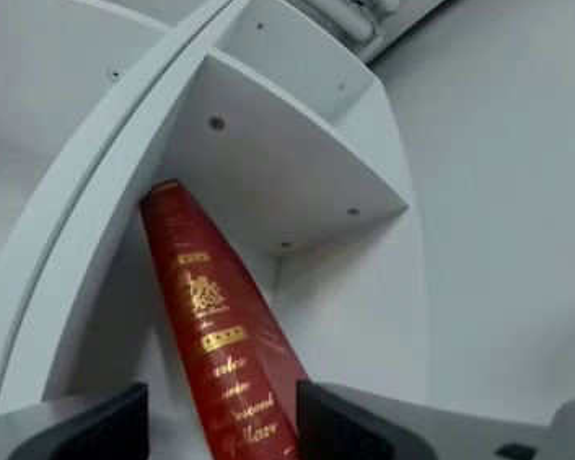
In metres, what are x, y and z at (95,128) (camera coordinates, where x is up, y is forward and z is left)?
(0.050, 0.088, 0.083)

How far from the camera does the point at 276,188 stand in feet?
0.93

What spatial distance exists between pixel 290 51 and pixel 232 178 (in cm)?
30.3

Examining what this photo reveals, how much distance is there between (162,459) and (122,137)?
0.37 m

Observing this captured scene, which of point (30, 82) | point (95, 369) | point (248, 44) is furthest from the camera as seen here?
point (248, 44)

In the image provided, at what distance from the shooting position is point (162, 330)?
27.0cm

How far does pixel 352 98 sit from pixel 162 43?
41.9 cm

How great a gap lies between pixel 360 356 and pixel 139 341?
10.34 inches

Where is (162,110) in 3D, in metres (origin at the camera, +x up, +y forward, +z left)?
(0.066, 0.115, 0.063)

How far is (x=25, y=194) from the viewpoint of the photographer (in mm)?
206

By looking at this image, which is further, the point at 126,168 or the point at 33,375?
the point at 126,168

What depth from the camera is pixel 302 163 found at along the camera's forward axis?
249 mm

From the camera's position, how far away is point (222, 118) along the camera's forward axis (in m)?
0.21

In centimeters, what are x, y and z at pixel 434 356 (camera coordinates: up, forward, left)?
(-24.8, 46.3, -32.0)

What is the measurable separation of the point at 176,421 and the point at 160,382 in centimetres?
6.0

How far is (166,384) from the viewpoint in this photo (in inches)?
9.82

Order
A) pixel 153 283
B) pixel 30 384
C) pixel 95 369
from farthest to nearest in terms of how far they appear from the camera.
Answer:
pixel 153 283 > pixel 95 369 > pixel 30 384

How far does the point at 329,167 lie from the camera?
250 millimetres

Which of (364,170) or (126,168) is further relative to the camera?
(364,170)

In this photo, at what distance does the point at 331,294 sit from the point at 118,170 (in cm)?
28.6

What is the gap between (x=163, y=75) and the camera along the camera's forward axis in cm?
12.5

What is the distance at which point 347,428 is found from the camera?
0.05 m

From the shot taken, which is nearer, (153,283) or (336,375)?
(336,375)
